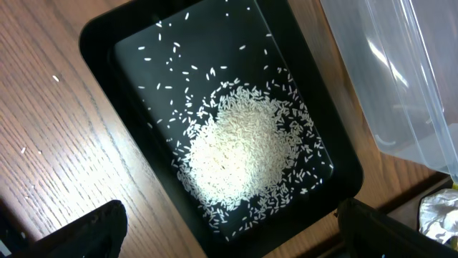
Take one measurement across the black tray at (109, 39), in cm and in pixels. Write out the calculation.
Actual span ≈ 19.4 cm
Edges: (145, 157), (310, 55)
Span in the image = √((310 - 145)² + (157 - 55)²) = 194 px
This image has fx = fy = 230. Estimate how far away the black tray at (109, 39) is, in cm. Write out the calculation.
Depth = focal length · actual span / span in the image = 230 · 19.4 / 194 = 23.0 cm
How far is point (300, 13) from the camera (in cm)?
26.2
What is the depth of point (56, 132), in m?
0.228
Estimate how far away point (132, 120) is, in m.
0.228
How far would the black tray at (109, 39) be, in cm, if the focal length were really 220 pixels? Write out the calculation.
Depth = focal length · actual span / span in the image = 220 · 19.4 / 194 = 22.0 cm
